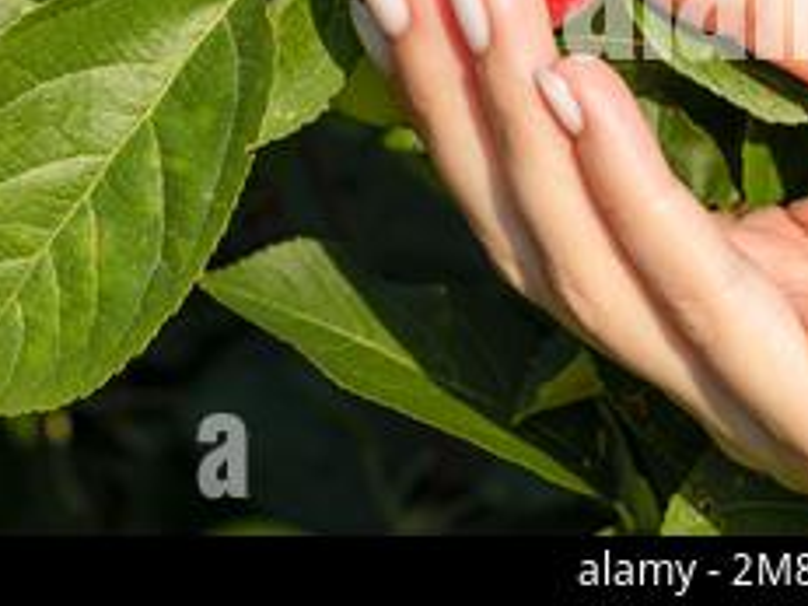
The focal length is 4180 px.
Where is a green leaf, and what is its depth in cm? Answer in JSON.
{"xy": [414, 352], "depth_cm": 83.1}
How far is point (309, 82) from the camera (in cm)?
76.2
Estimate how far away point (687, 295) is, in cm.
72.1
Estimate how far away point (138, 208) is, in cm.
75.7
